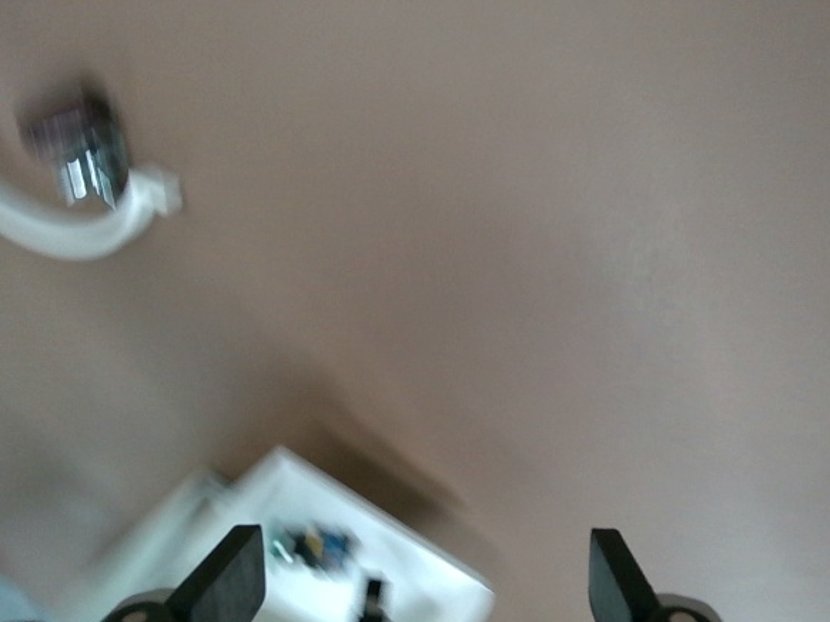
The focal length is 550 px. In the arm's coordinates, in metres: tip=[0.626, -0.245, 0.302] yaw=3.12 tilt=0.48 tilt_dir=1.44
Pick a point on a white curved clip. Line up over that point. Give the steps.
White curved clip: at (49, 231)
Where the gripper would land: (466, 214)
Error right in the image ≈ -0.334 m
Error up in the image ≈ -0.010 m
Image right, in the arm's axes = (cos(yaw), sin(yaw)) = (cos(3.12), sin(3.12)) = (-1.000, 0.022)
Image up, in the arm's axes = (-sin(yaw), cos(yaw)) = (-0.022, -1.000)
Move = error right * image right + error up * image up = -0.334 * (-1.000, 0.022) + (-0.010) * (-0.022, -1.000) = (0.334, 0.003) m
Target = tip + move = (0.626, -0.245) + (0.334, 0.003) = (0.960, -0.242) m
Distance to move = sqrt(0.334^2 + 0.003^2) = 0.334 m
Already lined up (within 0.02 m)? 0.334 >= 0.02, so no
